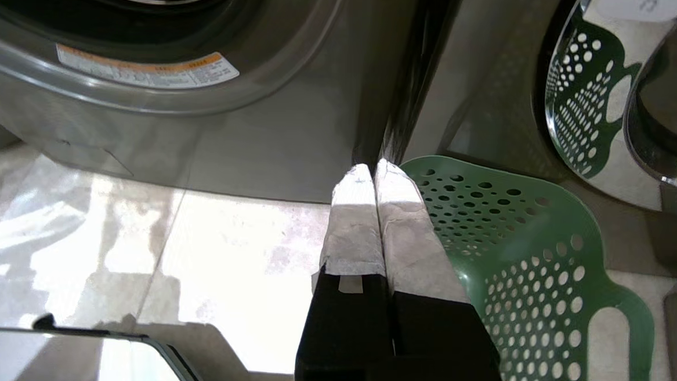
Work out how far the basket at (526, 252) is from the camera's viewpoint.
0.569 meters
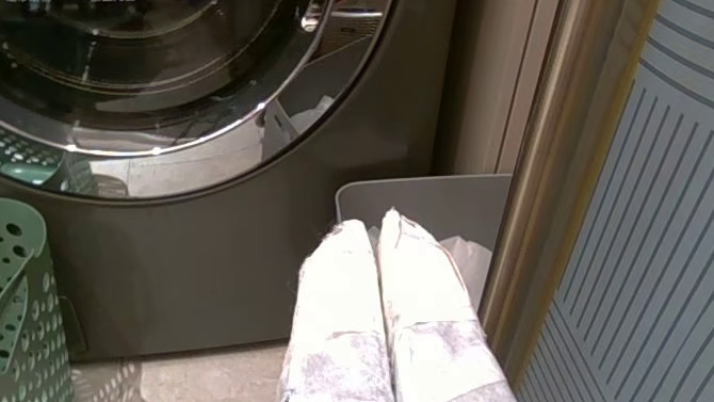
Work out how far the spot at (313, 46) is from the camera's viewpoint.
0.703 meters
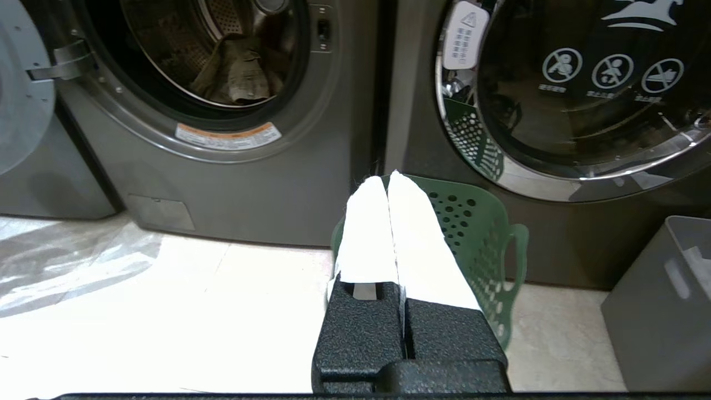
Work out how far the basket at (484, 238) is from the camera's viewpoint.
0.747 meters
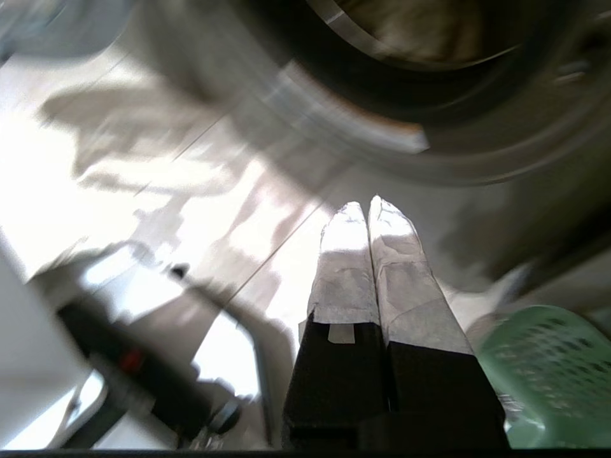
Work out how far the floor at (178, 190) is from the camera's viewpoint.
0.944 meters
